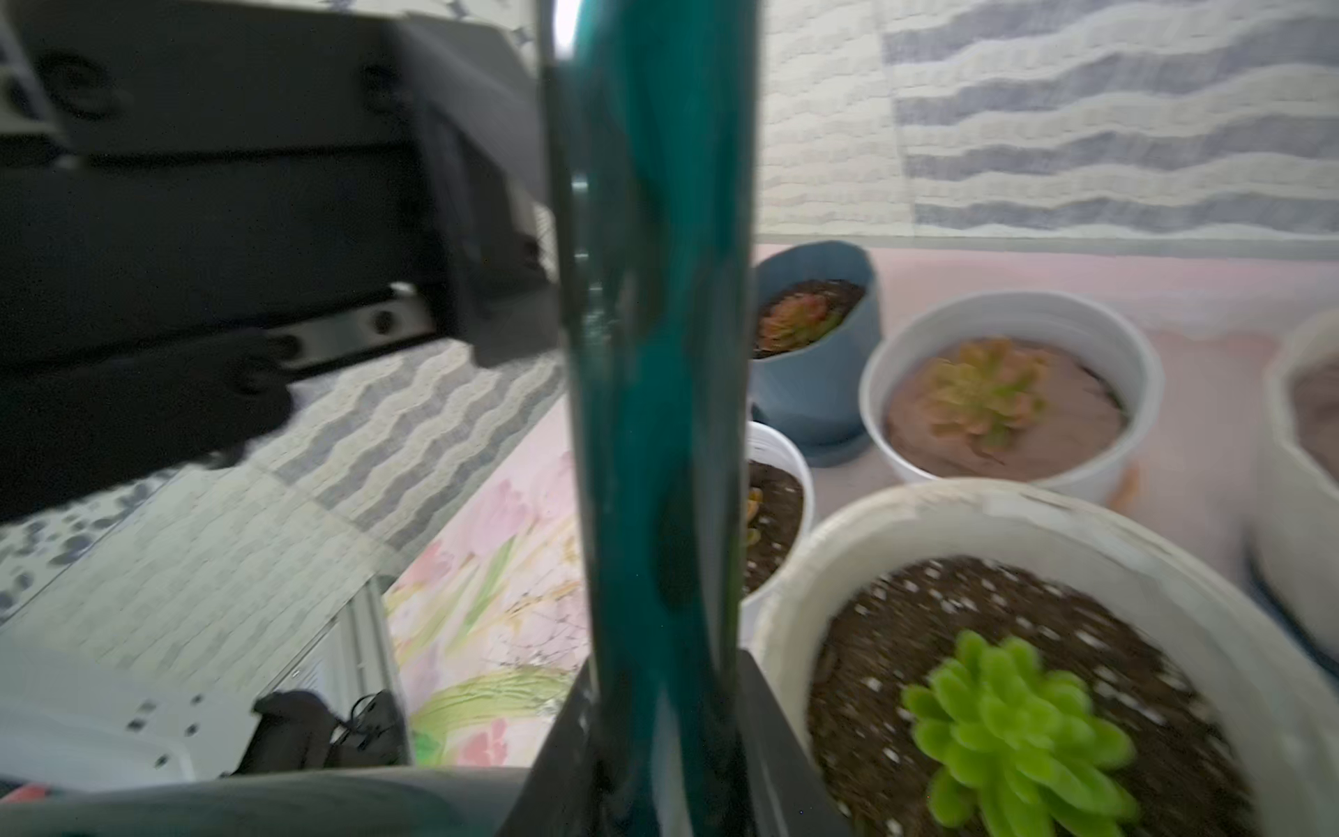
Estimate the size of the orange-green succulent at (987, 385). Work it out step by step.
Actual size ≈ 5.7 cm
Endpoints: (968, 440), (1005, 338)
Size in pixels = √((1005 − 968)² + (440 − 338)²) = 109 px
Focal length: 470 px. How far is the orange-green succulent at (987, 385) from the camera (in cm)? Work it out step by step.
Distance from the camera = focal length × actual size ÷ size in pixels = 470 × 5.7 ÷ 109 = 24.6 cm
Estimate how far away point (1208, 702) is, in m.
0.159
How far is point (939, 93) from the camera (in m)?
0.440
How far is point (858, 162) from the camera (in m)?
0.547
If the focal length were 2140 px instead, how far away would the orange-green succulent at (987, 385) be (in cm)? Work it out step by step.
Distance from the camera = focal length × actual size ÷ size in pixels = 2140 × 5.7 ÷ 109 = 111.9 cm
